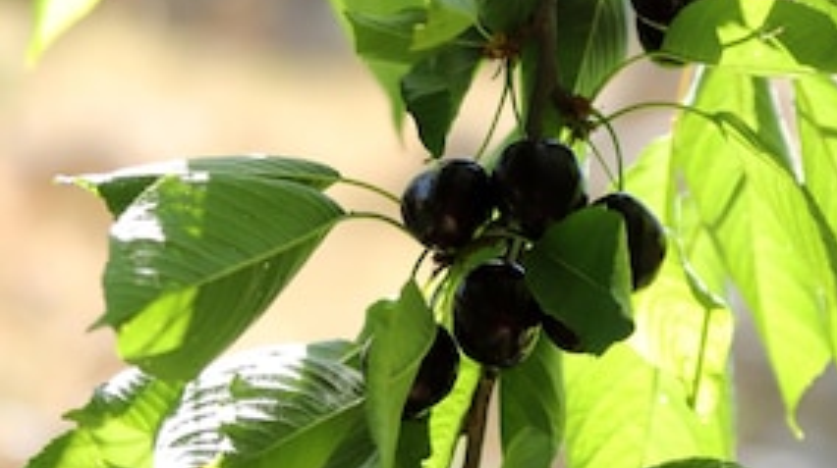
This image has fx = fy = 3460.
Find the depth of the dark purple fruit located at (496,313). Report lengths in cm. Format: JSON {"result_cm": 73.3}
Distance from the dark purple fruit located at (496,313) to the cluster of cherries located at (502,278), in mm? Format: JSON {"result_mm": 8}
